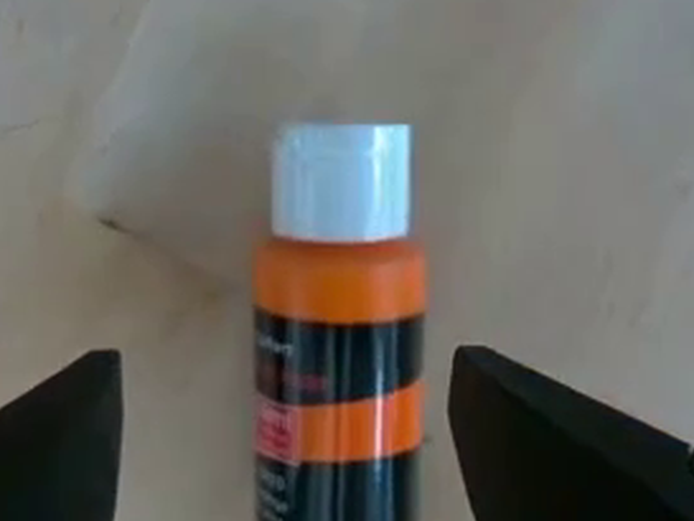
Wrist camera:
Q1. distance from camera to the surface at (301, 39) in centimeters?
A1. In this image, the depth of the surface at (301, 39) is roughly 17.1 centimeters.

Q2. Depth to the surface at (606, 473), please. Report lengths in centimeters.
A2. As far as I can tell, the surface at (606, 473) is 7.4 centimeters from the camera.

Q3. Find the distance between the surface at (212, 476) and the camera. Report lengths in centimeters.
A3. The z-distance from the camera to the surface at (212, 476) is 18.6 centimeters.

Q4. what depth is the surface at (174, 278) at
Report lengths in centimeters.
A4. Relative to the camera, the surface at (174, 278) sits at a depth of 17.7 centimeters.

